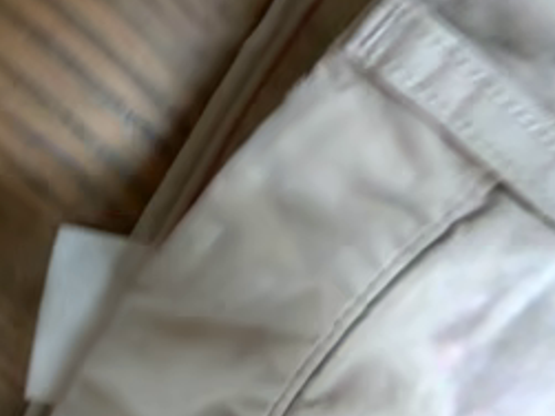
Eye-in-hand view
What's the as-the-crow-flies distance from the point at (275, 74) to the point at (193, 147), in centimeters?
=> 2.2 centimeters
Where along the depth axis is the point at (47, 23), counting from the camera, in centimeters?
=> 13.1 centimeters
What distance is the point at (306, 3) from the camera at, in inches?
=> 5.8 inches
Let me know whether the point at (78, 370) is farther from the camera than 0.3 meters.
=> no
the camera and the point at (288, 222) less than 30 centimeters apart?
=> yes
